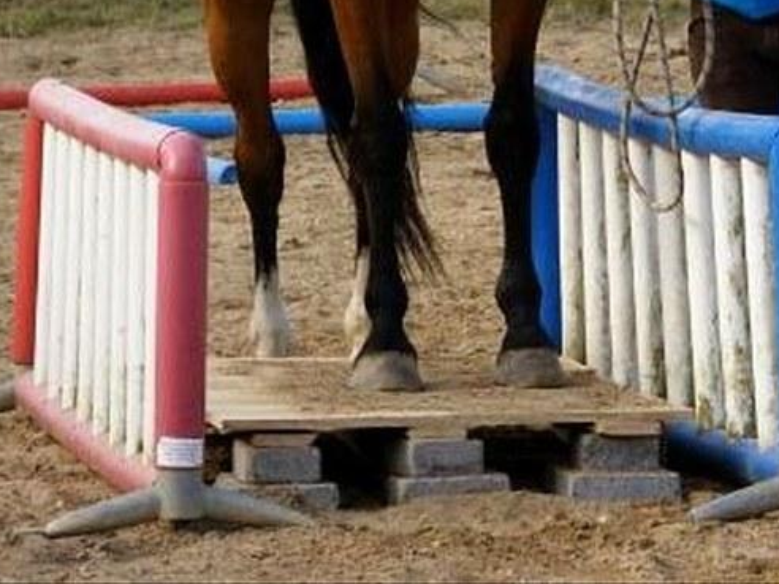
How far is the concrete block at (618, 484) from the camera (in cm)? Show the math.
Opposite edges: (554, 486), (682, 487)
Physical size: about 24.9 cm
Size in the image = sqrt((682 - 554)^2 + (487 - 486)^2) = 128 px
Focal length: about 4290 px
Distance = focal length * physical size / size in the image = 4290 * 24.9 / 128 = 834.5 cm
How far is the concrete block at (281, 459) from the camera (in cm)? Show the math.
Opposite edges: (231, 459), (321, 459)
Physical size: about 17.3 cm
Size in the image = 321 - 231 = 90 px
Distance = focal length * physical size / size in the image = 4290 * 17.3 / 90 = 824.6 cm
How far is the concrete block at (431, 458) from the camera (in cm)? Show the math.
Opposite edges: (391, 455), (484, 455)
Physical size: about 18.0 cm
Size in the image = 484 - 391 = 93 px
Distance = focal length * physical size / size in the image = 4290 * 18.0 / 93 = 830.3 cm
